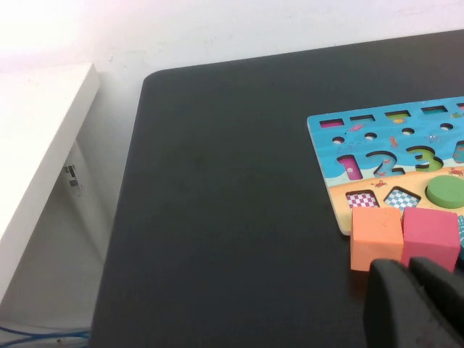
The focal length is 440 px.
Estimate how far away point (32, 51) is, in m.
0.609
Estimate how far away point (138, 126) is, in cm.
51.9
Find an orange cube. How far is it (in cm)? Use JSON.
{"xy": [375, 228], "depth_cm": 32.2}
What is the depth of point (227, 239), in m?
0.367
